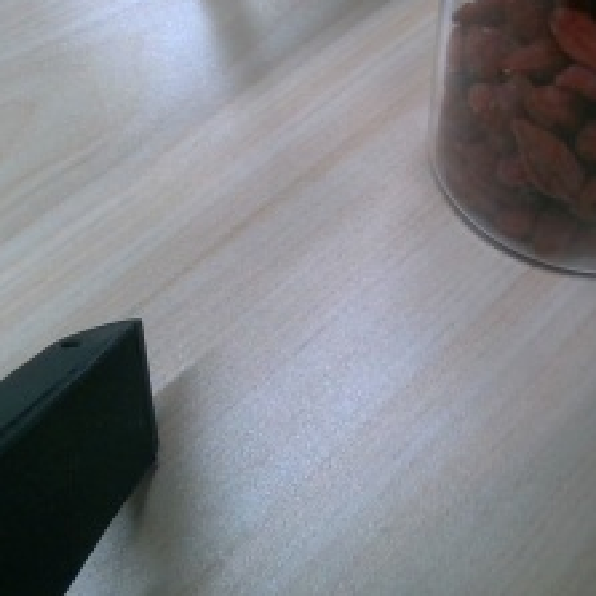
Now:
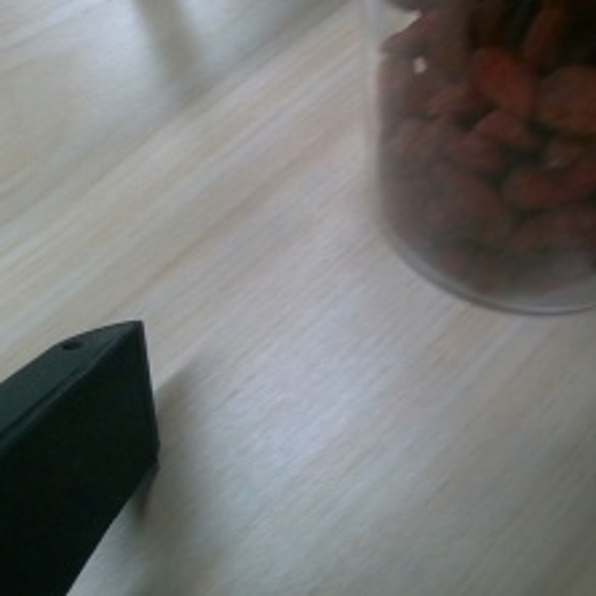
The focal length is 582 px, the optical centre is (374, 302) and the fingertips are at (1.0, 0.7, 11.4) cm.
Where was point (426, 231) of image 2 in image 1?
[493, 190]
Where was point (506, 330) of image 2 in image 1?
[565, 292]
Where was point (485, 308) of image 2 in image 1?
[545, 270]
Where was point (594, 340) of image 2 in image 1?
out of view
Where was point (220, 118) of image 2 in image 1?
[286, 94]
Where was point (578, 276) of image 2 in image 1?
out of view
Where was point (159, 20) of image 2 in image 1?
[224, 3]
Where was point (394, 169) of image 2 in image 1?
[461, 133]
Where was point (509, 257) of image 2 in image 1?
[572, 217]
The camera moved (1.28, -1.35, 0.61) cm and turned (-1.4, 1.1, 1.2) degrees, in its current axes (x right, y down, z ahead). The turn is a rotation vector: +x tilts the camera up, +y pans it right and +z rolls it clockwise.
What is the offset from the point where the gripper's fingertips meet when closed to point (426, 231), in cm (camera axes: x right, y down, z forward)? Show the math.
Match in image 1: (493, 190)
Lens distortion: small
With the camera's turn undone = (493, 190) rotated by (1.4, -1.1, -1.2) degrees = (479, 173)
Parallax in y = 173 - 231 = -58 px
Pixels from centre = 173 - 302 = -129 px
Depth = (focal length * move down - pixels from centre * move ahead) / parallax = (582 * (-1.35) - (-129) * 0.61) / (-58) = (-785.7 - (-78.69)) / (-58) = -707.01 / (-58) = 12.2 cm
Right of the camera = (x - centre x) * depth / focal length = (426 - 374) * 12.2 / 582 = 1.1 cm
Down from the camera = (y - centre y) * depth / focal length = (231 - 302) * 12.2 / 582 = -1.5 cm
Offset = (right, down, depth) - fingertips = (1.1, -1.5, 12.2) - (1.0, 0.7, 11.4) = (0.1, -2.2, 0.8) cm
If I closed now, would that point be between the fingertips? no
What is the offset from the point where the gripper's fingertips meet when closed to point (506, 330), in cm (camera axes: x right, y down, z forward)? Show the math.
Match in image 1: (565, 292)
Lens distortion: small
With the camera's turn undone = (565, 292) rotated by (1.4, -1.1, -1.2) degrees = (552, 274)
Parallax in y = 274 - 330 = -56 px
Pixels from centre = 274 - 302 = -28 px
Depth = (focal length * move down - pixels from centre * move ahead) / parallax = (582 * (-1.35) - (-28) * 0.61) / (-56) = (-785.7 - (-17.08)) / (-56) = -768.62 / (-56) = 13.7 cm
Right of the camera = (x - centre x) * depth / focal length = (506 - 374) * 13.7 / 582 = 3.1 cm
Down from the camera = (y - centre y) * depth / focal length = (330 - 302) * 13.7 / 582 = 0.7 cm
Offset = (right, down, depth) - fingertips = (3.1, 0.7, 13.7) - (1.0, 0.7, 11.4) = (2.1, 0.0, 2.3) cm
If I closed now, would that point be between the fingertips? no
